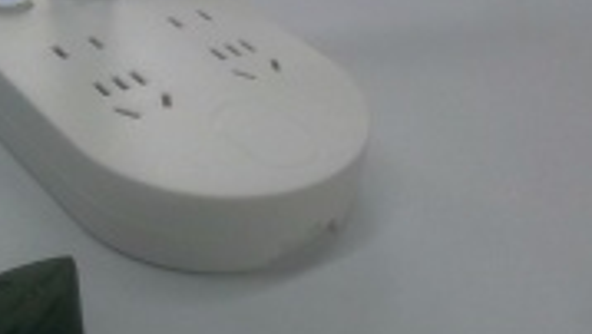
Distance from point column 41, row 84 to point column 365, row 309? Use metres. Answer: 0.117
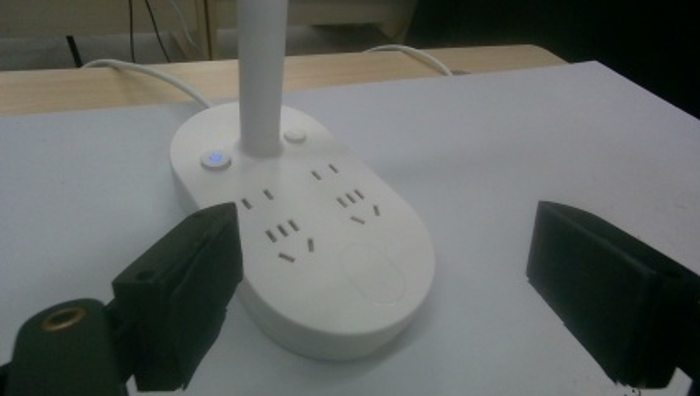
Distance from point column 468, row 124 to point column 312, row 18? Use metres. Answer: 1.319
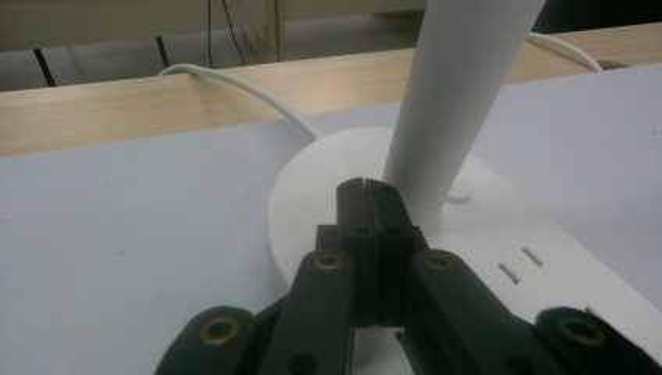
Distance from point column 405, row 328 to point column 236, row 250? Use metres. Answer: 0.088
